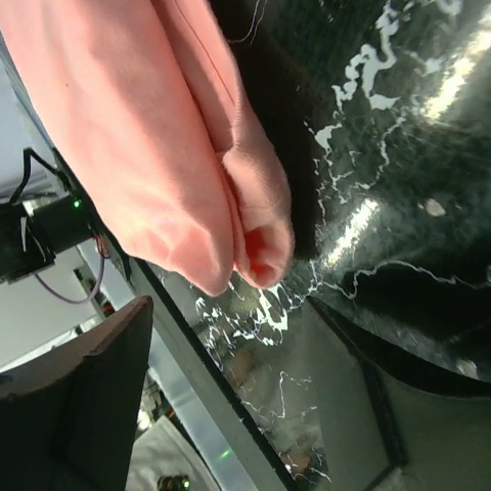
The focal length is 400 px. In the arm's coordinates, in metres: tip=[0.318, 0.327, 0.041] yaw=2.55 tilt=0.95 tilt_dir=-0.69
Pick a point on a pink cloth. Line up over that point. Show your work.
Pink cloth: pixel (132, 81)
Where the gripper would land: (269, 277)
Gap right in the image ≈ -0.058 m
Gap up in the image ≈ 0.062 m
Image right, in the arm's axes = (cos(yaw), sin(yaw)) = (cos(2.55), sin(2.55)) = (-0.830, 0.558)
Image up, in the arm's axes = (-sin(yaw), cos(yaw)) = (-0.558, -0.830)
Move = gap right * image right + gap up * image up = -0.058 * (-0.830, 0.558) + 0.062 * (-0.558, -0.830) = (0.014, -0.084) m
New position = tip + move = (0.318, 0.327) + (0.014, -0.084) = (0.332, 0.243) m
Length of the move = sqrt(0.014^2 + (-0.084)^2) = 0.085 m
Lined up before the move (within 0.02 m)? 0.085 >= 0.02, so no
